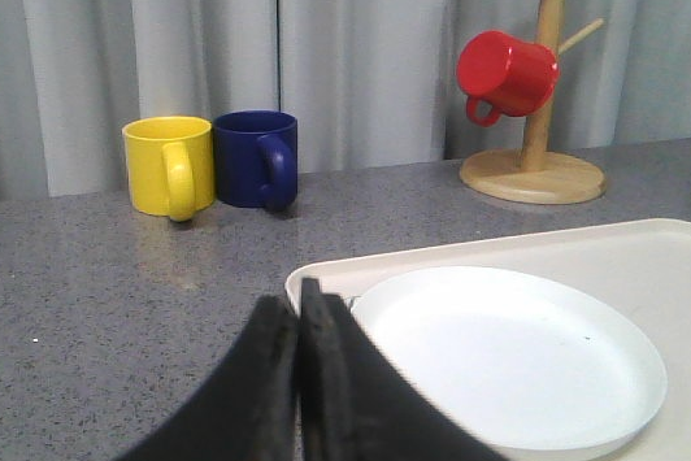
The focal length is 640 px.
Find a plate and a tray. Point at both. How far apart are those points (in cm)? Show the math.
Plate: at (530, 362), depth ≈ 40.3 cm
Tray: at (646, 266), depth ≈ 51.6 cm
Difference in the image plane ≈ 14.2 cm
Depth difference = 51.6 - 40.3 = 11.3 cm
Total distance = sqrt(difference in the image plane^2 + depth difference^2) = sqrt(14.2^2 + 11.3^2) = 18.1 cm
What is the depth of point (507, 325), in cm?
44.1
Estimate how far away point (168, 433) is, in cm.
7.2
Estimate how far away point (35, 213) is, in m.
0.643
